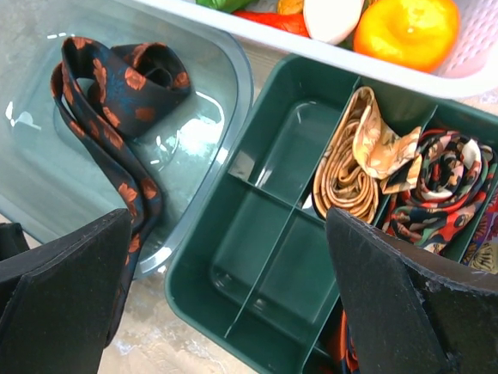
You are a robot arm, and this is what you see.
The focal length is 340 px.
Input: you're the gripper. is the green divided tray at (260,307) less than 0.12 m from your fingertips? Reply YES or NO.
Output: NO.
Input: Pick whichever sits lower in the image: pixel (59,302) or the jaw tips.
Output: Pixel (59,302).
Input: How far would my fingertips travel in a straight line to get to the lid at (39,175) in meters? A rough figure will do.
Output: 0.36 m.
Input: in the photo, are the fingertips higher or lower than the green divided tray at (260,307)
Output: Higher.
